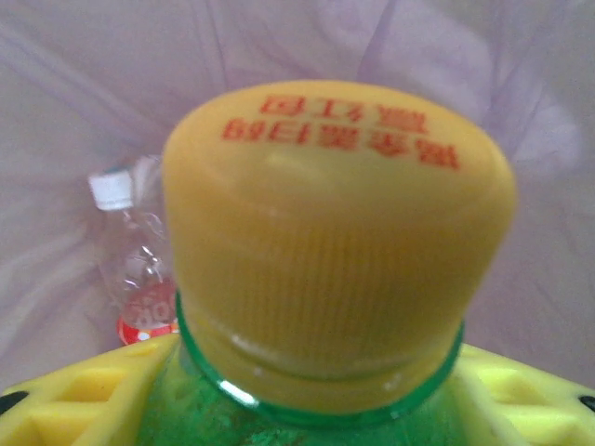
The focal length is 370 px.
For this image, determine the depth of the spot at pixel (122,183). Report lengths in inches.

Approximately 6.9 in.

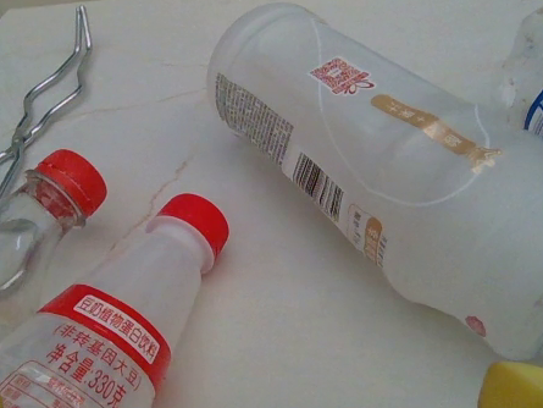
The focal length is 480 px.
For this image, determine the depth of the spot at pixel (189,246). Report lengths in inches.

Approximately 6.9 in.

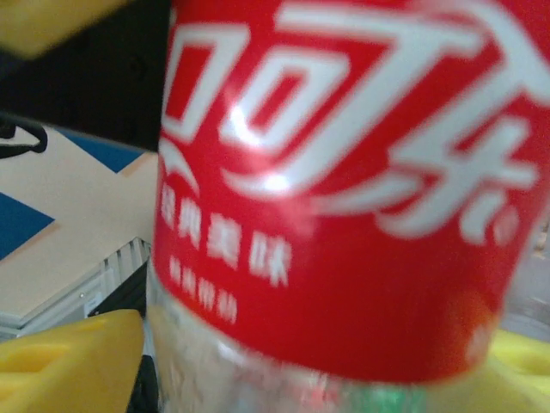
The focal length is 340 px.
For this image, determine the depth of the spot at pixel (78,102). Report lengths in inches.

Approximately 2.7 in.

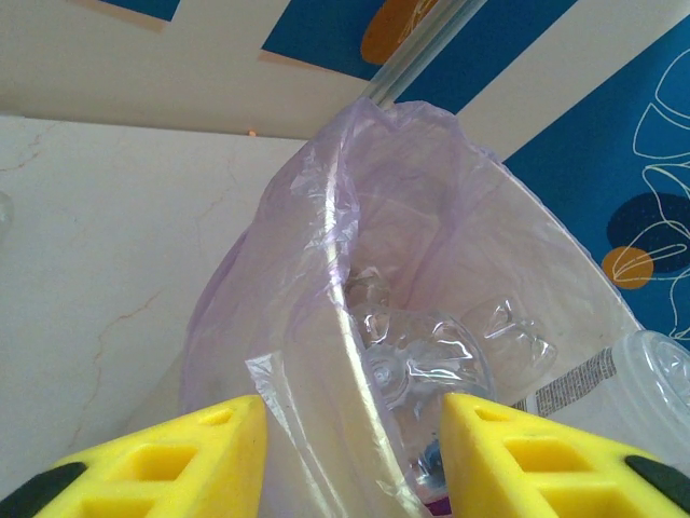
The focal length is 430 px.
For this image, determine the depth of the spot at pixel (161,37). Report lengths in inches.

Approximately 17.4 in.

